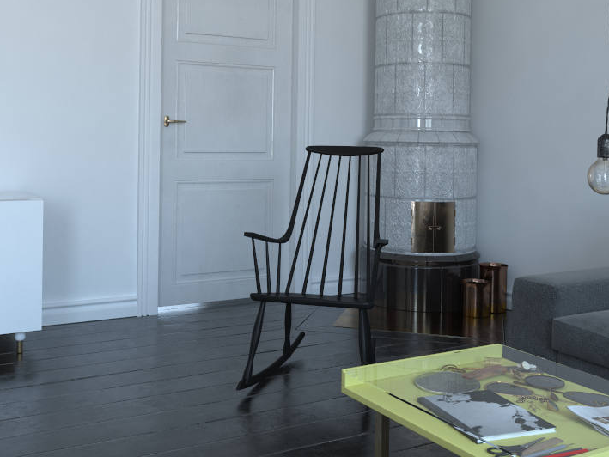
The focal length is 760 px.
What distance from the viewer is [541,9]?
14.5ft

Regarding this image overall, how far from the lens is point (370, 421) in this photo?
9.53ft

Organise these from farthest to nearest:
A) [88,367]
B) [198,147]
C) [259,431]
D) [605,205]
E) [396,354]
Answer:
[198,147]
[605,205]
[396,354]
[88,367]
[259,431]

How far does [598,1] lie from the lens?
4086 mm

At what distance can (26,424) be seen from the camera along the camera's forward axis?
277 centimetres

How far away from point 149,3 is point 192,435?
8.31ft

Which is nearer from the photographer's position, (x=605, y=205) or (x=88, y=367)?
(x=88, y=367)

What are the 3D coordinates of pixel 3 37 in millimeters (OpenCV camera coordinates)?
(-1583, -1000, 3838)

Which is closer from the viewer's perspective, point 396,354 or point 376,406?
point 376,406

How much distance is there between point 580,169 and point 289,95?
1.80 m

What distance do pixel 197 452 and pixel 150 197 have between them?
2046 mm

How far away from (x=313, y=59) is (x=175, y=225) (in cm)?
138

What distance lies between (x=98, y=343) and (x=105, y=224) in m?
0.73

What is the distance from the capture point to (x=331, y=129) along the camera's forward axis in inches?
195

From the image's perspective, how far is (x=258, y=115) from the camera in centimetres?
473

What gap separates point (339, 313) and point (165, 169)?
4.40 ft

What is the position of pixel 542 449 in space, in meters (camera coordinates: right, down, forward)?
(2.94, 2.71, 9.90)

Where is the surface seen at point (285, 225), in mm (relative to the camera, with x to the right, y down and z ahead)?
(-123, -23, 4924)

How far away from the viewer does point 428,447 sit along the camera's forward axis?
2.68 metres

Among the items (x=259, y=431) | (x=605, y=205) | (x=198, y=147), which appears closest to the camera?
(x=259, y=431)

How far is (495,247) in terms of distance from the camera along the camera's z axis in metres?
4.88

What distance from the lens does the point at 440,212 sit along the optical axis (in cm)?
463
